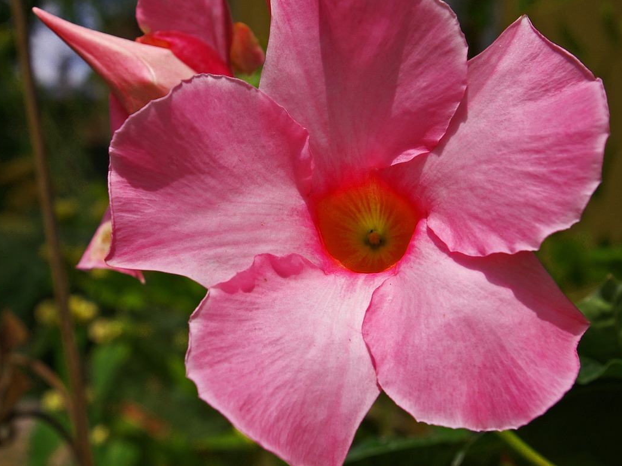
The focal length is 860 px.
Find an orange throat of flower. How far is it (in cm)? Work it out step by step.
Pixel: (365, 224)
Edge pixels: (315, 209), (410, 238)
Apparent size = sqrt((410 - 315)**2 + (238 - 209)**2) = 99 px
Actual size ~ 1.6 cm
Distance = focal length * actual size / apparent size = 860 * 1.6 / 99 = 13.9 cm
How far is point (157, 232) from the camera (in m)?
0.121
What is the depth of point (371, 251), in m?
0.141
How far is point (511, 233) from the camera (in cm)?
11.4
